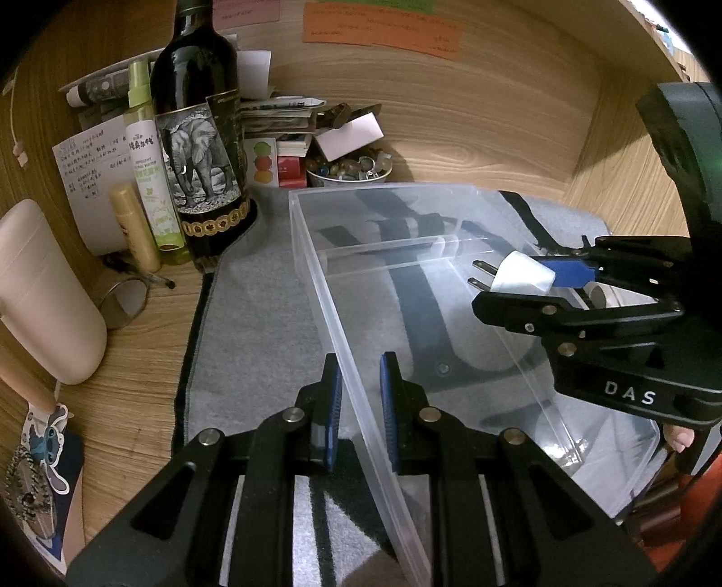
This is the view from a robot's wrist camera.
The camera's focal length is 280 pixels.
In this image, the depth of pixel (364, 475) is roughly 0.132 metres.
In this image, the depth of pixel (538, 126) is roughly 0.344 metres.
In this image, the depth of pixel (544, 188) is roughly 0.440 metres.
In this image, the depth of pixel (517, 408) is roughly 0.166 metres.
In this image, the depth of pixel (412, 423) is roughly 0.076 metres.
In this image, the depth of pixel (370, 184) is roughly 0.196 metres.
